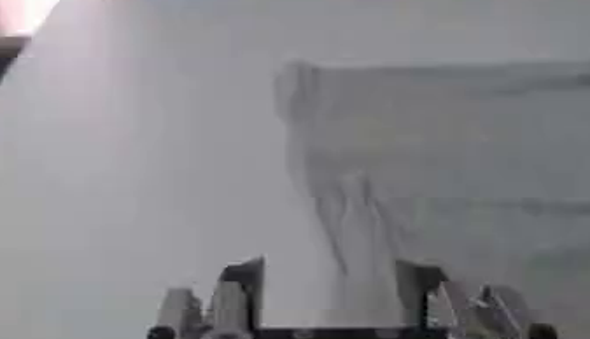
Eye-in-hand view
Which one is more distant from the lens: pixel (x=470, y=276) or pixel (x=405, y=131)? pixel (x=405, y=131)
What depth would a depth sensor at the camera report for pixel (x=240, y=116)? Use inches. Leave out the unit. 17.4
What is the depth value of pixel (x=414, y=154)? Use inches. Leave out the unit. 15.9
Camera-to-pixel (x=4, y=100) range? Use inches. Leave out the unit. 18.1
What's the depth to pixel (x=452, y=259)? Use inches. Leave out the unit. 12.8
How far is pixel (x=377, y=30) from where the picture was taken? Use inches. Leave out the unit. 22.1
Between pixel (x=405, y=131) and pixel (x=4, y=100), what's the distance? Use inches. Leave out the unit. 12.5
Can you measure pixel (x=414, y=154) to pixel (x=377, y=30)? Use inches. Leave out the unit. 7.9
